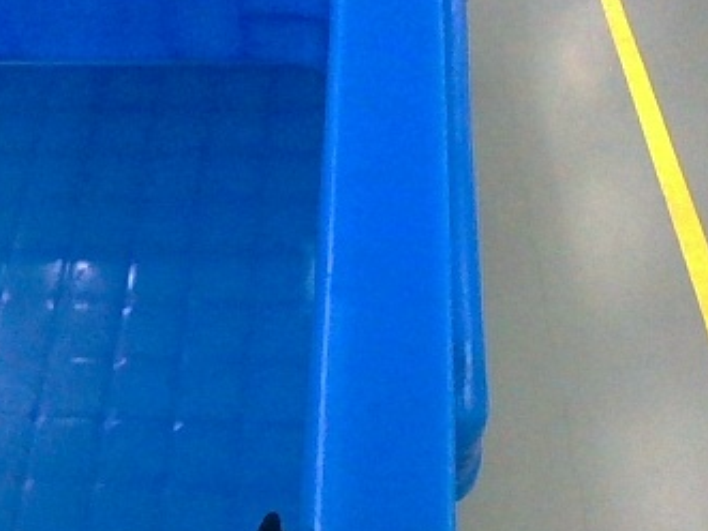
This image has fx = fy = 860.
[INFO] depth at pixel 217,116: 309 millimeters
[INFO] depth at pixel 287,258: 303 millimeters
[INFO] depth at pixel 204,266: 283 millimeters
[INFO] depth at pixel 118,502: 240 millimeters
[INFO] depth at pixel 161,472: 247 millimeters
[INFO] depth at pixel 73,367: 262 millimeters
